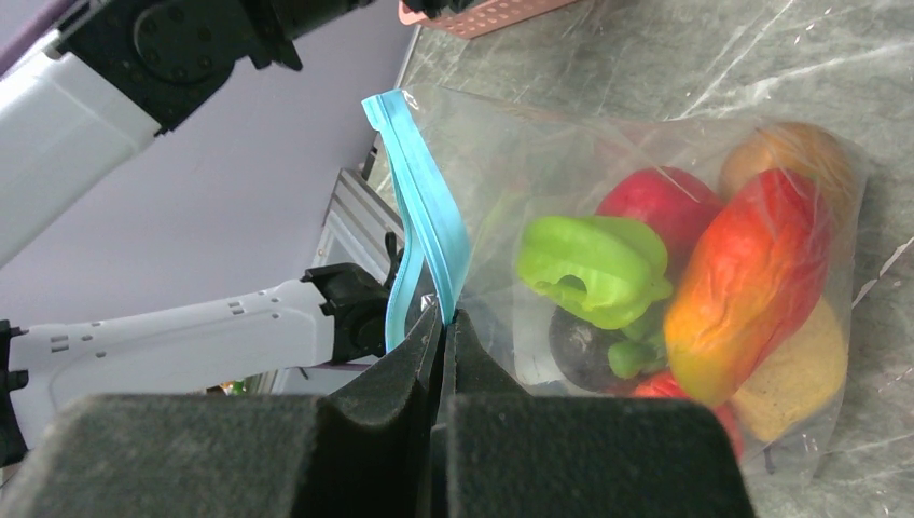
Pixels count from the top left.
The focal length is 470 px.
[INFO] depth to the food near column 753, row 277 (metres): 0.196
[INFO] object length the food near column 753, row 277 (metres): 0.101
[INFO] gripper opening for the food near column 753, row 277 (metres): 0.060
[INFO] estimated 3D distance, the food near column 753, row 277 to the bag near column 636, row 245 (metres): 0.050
[INFO] the bag near column 636, row 245 depth estimate (metres): 0.219
